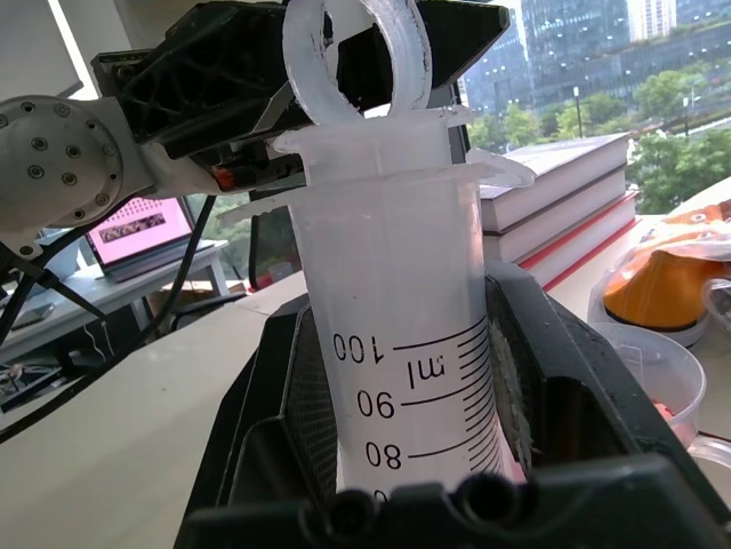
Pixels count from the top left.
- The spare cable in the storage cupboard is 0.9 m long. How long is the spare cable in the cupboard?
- 0.9 m
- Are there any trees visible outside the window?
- Yes, there are green trees outside the window.
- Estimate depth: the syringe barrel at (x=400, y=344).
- About 77 mm.
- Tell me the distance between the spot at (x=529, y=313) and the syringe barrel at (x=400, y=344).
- About 22 mm.
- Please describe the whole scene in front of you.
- My black gripper is holding a large translucent syringe upright over a pale table, with another robot arm reaching in near its top. Books, a clear plastic cup and an orange object sit to the right, and a laptop with a pink screen is on a desk to the left. Trees and tall buildings show through the window behind.
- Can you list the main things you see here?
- I see a large syringe, black gripper jaws, part of another robot arm, a stack of books, a laptop, a clear plastic cup, an orange object and a window.
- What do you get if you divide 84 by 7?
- Dividing 84 by 7 gives 12.
